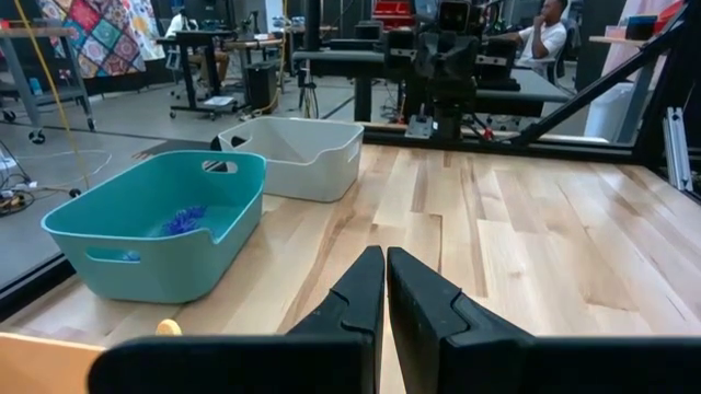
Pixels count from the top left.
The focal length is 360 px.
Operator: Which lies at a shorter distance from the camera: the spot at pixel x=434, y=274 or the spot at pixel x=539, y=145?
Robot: The spot at pixel x=434, y=274, by the look of it.
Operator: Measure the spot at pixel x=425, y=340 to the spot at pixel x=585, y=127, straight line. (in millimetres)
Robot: approx 3698 millimeters
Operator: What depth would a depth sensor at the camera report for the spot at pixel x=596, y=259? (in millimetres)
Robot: 382 millimeters or so.
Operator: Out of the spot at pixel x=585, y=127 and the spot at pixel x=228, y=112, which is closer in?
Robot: Pretty sure it's the spot at pixel x=585, y=127.
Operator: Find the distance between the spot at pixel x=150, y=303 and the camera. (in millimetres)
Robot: That's 317 millimeters.
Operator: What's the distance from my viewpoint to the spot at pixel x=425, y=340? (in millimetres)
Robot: Its depth is about 68 millimeters.
